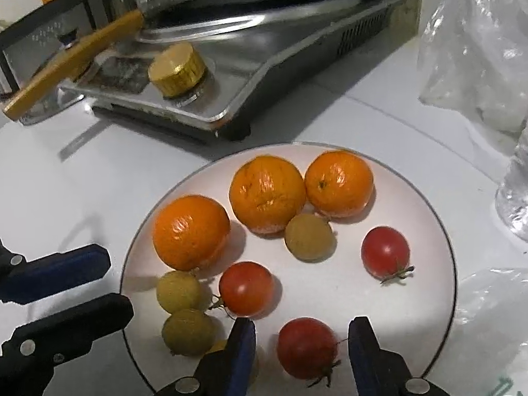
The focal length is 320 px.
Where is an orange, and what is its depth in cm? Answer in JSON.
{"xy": [192, 227], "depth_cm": 15.4}
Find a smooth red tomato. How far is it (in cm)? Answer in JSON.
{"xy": [384, 250], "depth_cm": 15.7}
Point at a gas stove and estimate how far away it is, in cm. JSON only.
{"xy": [258, 54], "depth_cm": 20.0}
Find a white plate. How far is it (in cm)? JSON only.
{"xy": [410, 315], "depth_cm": 15.2}
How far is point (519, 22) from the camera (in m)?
0.149
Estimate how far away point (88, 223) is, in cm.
22.6
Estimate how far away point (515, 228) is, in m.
0.189
